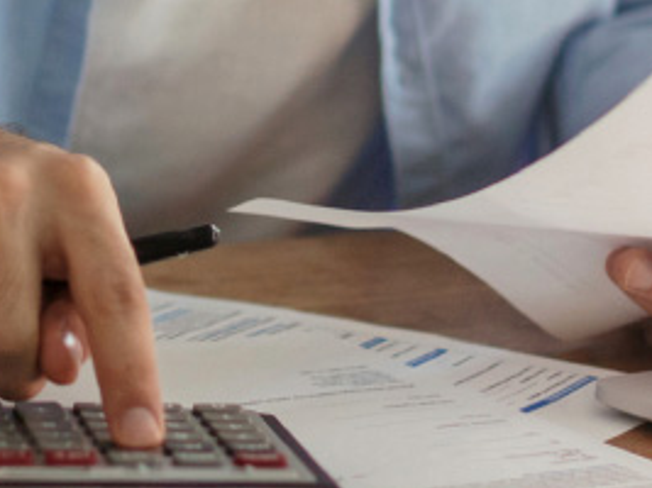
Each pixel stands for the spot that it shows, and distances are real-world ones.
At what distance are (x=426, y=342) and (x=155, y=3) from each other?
0.36 meters

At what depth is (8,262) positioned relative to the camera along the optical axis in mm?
569

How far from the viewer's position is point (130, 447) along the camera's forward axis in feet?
1.80

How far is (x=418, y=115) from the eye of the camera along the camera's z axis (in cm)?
117

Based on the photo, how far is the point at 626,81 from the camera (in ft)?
3.66

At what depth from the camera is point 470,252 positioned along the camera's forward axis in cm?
75

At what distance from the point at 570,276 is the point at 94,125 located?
38cm

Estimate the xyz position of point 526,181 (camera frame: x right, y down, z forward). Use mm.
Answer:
(64, -20, 717)

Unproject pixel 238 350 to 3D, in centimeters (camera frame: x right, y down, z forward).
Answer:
(-3, 4, 77)

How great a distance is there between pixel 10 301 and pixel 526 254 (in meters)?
0.25

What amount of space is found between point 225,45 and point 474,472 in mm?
543

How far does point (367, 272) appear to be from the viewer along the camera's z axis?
3.12 ft

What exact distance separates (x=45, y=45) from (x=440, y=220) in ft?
1.32

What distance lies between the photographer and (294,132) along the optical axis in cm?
118

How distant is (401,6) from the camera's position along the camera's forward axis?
114 centimetres

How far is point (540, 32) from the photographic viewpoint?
1.18 meters

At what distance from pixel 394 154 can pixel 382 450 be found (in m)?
0.54

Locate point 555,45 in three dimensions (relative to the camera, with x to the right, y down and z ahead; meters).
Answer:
(0.12, -0.11, 1.19)

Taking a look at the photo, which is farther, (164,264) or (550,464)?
(164,264)
